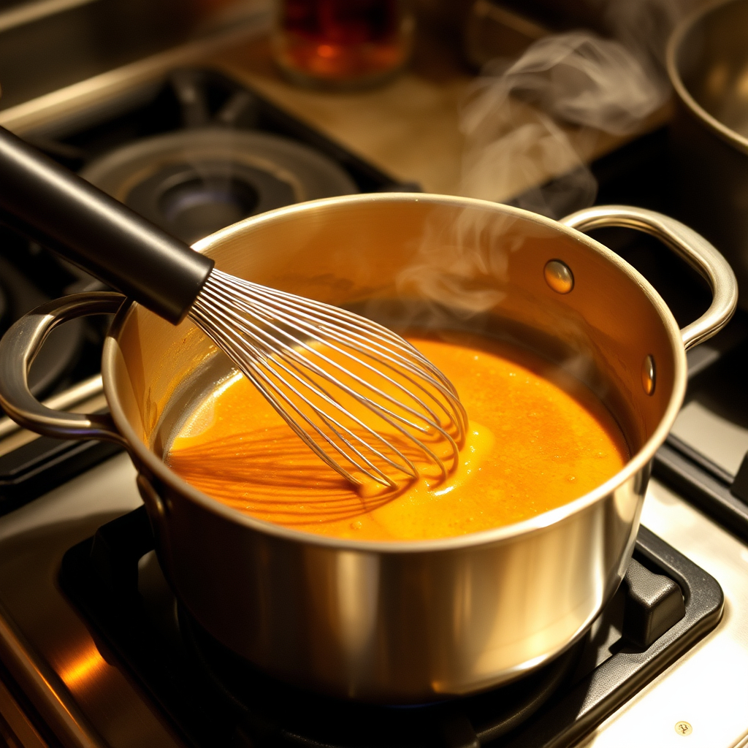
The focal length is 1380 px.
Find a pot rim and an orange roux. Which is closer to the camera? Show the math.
Pot rim: pixel (438, 542), depth ≈ 40.9 cm
Orange roux: pixel (484, 486), depth ≈ 53.9 cm
Comparison: 40.9 < 53.9
Closer to the camera: pot rim
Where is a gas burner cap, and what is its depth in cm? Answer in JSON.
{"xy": [213, 177], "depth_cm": 71.3}
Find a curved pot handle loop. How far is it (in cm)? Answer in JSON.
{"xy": [681, 248], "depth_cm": 51.6}
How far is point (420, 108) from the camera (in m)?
0.80
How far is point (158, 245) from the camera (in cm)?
45.9
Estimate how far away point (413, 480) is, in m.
0.54
